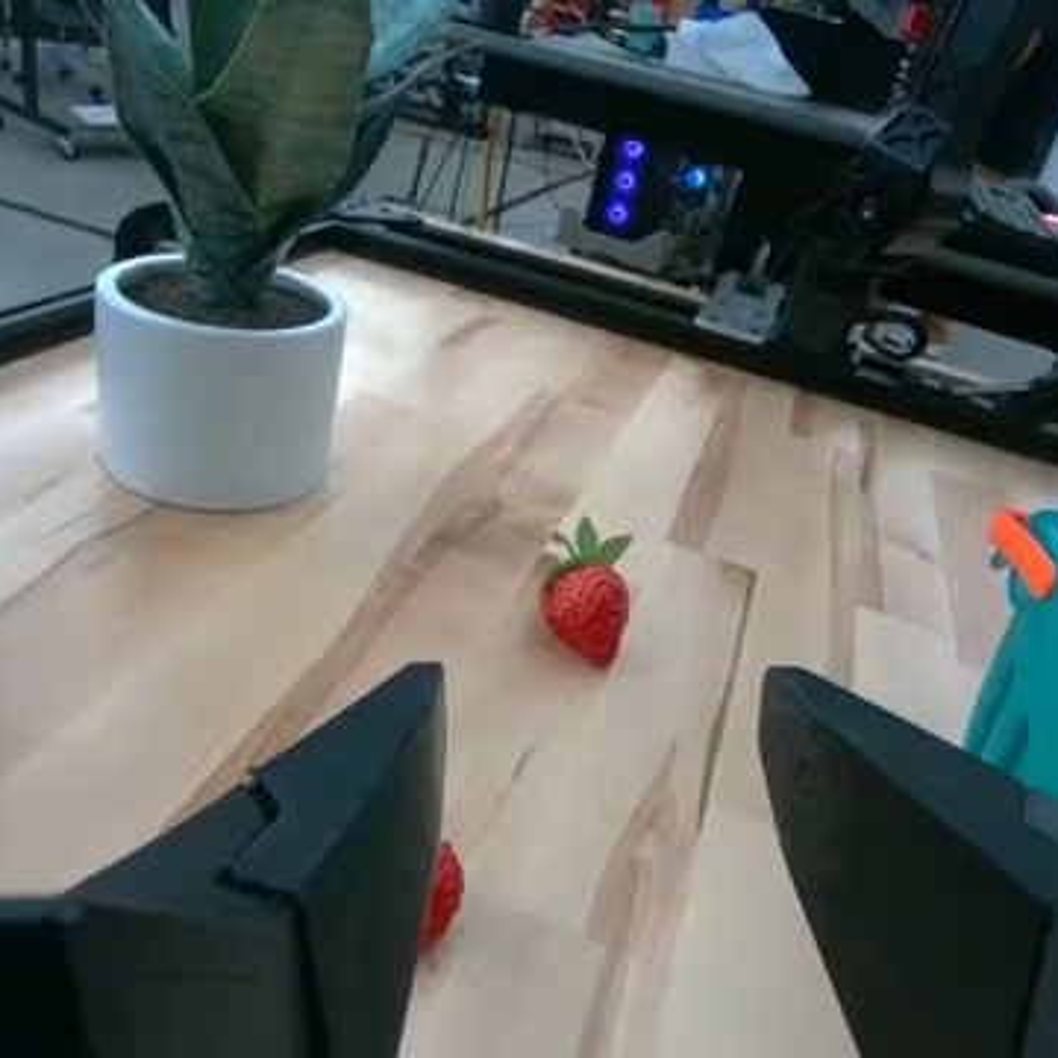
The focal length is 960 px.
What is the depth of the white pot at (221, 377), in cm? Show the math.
True size ≈ 9.8 cm
Edges: (99, 369), (335, 401)
Size in the image = sqrt((335 - 99)^2 + (401 - 369)^2) = 238 px
Depth = focal length * true size / size in the image = 960 * 9.8 / 238 = 39.5 cm
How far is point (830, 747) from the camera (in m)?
0.088
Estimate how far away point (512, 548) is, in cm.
44.5
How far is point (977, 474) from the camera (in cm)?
64.9
